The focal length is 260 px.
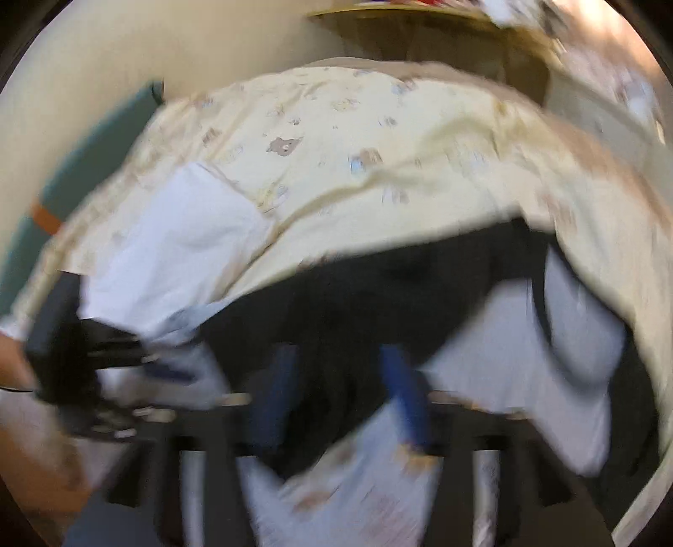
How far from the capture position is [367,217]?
37.4cm

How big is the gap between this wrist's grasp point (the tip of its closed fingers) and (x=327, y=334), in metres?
0.168

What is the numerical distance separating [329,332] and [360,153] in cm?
33.1

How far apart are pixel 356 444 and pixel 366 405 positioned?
48 mm

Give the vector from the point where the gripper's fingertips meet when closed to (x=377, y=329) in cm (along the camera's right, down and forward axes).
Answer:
(4.7, 1.8, 16.8)

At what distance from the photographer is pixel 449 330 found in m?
0.284

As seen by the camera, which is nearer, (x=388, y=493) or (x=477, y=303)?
(x=388, y=493)

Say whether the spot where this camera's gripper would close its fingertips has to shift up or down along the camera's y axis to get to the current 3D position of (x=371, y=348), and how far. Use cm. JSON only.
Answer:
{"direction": "down", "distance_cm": 3.9}

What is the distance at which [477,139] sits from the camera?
0.394 m

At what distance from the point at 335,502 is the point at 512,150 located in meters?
0.660

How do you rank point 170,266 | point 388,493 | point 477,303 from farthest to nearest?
1. point 170,266
2. point 477,303
3. point 388,493

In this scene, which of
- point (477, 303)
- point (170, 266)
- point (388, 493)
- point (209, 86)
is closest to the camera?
point (388, 493)

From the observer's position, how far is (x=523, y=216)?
1.071 feet

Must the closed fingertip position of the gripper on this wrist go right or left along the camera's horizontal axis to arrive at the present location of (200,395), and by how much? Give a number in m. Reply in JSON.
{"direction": "left", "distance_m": 0.170}

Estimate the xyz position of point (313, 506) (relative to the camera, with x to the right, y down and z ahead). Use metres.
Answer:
(-0.027, 0.261, 0.220)

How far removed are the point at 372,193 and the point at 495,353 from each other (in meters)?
0.291

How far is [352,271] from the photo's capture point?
320mm

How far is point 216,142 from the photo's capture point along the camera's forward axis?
1.907ft

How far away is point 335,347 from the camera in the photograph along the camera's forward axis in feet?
0.951

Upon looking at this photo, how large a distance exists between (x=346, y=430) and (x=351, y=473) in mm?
54

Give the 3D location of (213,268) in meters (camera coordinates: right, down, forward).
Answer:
(-0.188, -0.022, 0.373)

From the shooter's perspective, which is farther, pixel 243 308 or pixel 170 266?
pixel 170 266

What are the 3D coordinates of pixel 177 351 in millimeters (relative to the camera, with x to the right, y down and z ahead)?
(-186, 82, 259)

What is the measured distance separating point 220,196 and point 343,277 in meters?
0.291

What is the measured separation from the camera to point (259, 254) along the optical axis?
1.243ft

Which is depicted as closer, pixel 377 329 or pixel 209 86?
pixel 377 329

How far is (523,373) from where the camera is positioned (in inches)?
9.45
